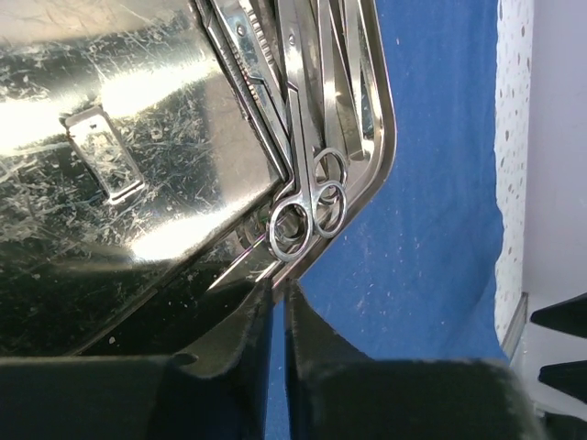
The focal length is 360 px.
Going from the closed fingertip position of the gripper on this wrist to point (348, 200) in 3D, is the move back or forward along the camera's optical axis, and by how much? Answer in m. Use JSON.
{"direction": "forward", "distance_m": 0.049}

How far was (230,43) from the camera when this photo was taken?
0.129 meters

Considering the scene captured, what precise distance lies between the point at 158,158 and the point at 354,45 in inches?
4.58

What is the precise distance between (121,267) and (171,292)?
2.0cm

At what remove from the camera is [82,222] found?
0.331 feet

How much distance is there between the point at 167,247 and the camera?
0.121 m

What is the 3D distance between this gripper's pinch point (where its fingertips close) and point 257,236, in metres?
0.021

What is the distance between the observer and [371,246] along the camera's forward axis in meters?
0.229

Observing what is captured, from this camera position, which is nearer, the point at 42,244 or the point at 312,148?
the point at 42,244

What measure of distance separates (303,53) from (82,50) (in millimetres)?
87

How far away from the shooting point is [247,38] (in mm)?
134

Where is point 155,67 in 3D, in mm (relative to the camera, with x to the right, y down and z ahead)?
(-45, -49, 112)

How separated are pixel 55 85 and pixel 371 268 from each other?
189 mm

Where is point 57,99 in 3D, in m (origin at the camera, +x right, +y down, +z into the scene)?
(-0.064, -0.033, 0.094)

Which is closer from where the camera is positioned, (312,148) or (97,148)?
(97,148)

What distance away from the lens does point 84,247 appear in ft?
0.334

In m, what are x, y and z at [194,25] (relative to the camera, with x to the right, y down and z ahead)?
(-0.036, -0.067, 0.120)

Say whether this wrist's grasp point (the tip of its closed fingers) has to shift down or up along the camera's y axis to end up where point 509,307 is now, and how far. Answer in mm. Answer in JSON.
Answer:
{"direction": "down", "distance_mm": 131}

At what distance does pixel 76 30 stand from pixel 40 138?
31 mm

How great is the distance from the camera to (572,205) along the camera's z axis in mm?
630

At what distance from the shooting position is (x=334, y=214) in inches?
7.27

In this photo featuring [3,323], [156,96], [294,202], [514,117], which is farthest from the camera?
[514,117]

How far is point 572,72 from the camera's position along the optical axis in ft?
1.809

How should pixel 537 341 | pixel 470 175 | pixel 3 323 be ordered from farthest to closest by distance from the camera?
pixel 537 341 > pixel 470 175 > pixel 3 323

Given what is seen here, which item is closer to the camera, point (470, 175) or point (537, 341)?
point (470, 175)

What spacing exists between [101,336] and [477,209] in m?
0.380

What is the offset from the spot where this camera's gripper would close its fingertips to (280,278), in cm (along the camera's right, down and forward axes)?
(0.0, 0.0, 1.2)
